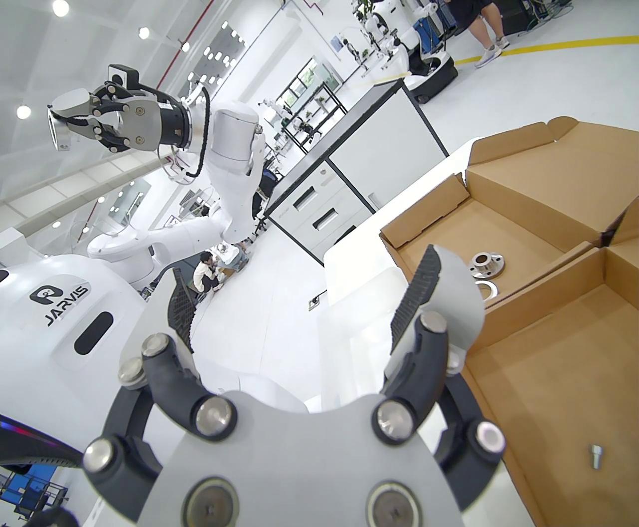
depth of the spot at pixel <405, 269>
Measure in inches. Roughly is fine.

19in

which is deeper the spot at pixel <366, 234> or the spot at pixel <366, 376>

The spot at pixel <366, 234>

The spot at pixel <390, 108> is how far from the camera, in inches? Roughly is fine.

33in

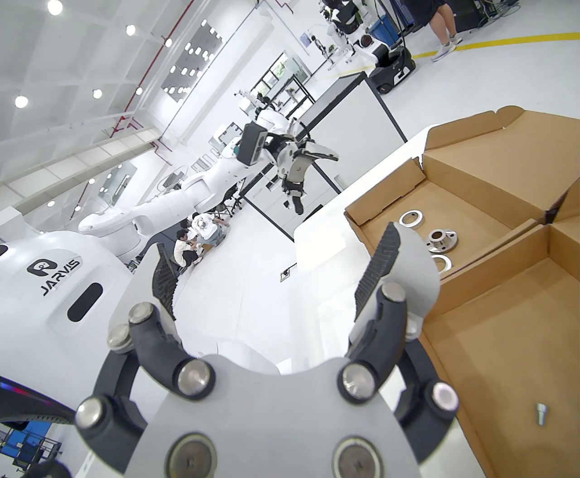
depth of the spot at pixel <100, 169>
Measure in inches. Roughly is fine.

191in

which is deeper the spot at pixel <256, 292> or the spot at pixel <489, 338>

The spot at pixel <256, 292>

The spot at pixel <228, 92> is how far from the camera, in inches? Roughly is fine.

218in

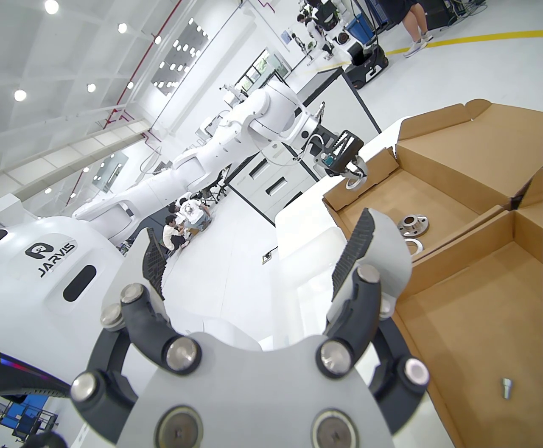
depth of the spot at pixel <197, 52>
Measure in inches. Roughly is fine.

199in

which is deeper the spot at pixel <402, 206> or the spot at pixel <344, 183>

The spot at pixel <344, 183>

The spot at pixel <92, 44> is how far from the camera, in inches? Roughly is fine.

145in

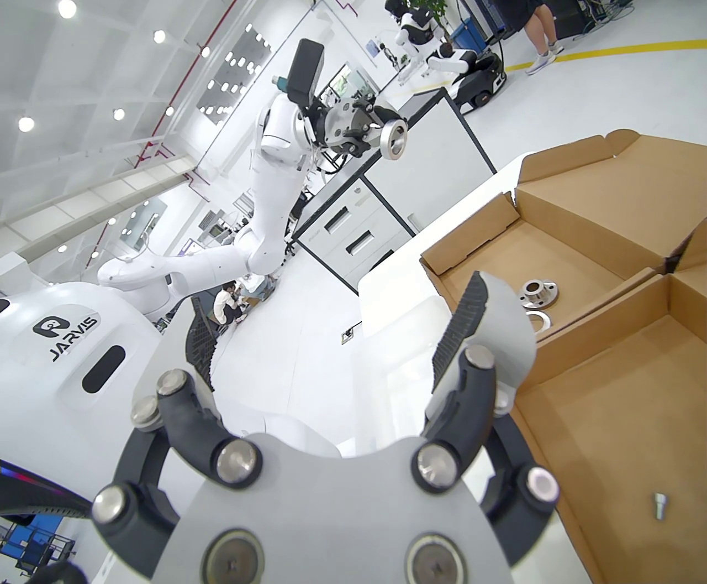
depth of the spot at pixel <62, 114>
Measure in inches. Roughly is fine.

141in

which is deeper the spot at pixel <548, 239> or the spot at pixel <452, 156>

The spot at pixel <452, 156>

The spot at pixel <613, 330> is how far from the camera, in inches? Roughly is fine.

11in

